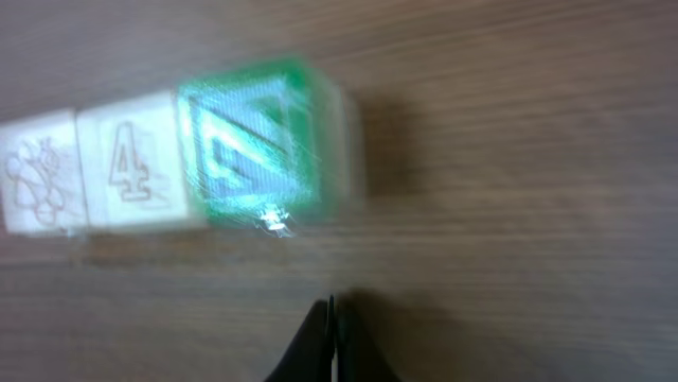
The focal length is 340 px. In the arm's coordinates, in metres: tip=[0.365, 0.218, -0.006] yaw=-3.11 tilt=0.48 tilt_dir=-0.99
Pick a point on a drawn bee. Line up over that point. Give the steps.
Drawn bee: pixel (32, 163)
Going straight down, the gripper lands at: (339, 310)
Error right in the picture ≈ -0.076 m
Error up in the picture ≈ 0.041 m
Picture right, in the arm's axes = (cos(yaw), sin(yaw)) = (cos(-3.11), sin(-3.11)) = (-1.000, -0.032)
Picture up, in the arm's axes = (-sin(yaw), cos(yaw)) = (0.032, -1.000)
Move = error right × picture right + error up × picture up = -0.076 × (-1.000, -0.032) + 0.041 × (0.032, -1.000) = (0.077, -0.039) m
Goal = tip + move = (0.365, 0.218) + (0.077, -0.039) = (0.442, 0.179) m
Distance to move = √(0.077² + (-0.039)²) = 0.086 m
Already lined up (within 0.02 m)? 0.086 ≥ 0.02, so no
